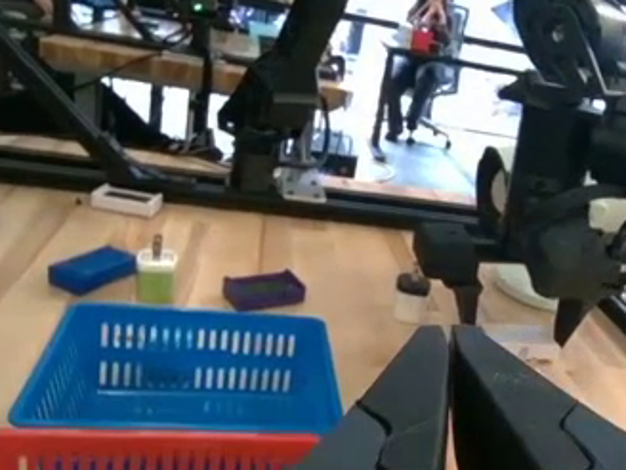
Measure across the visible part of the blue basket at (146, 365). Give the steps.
Real span ≈ 15.2 cm
Opposite edges: (38, 364), (332, 370)
Apparent span = √((332 − 38)² + (370 − 364)²) = 294 px
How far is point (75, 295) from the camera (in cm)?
48.3
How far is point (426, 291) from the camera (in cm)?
54.5
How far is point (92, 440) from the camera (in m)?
0.274
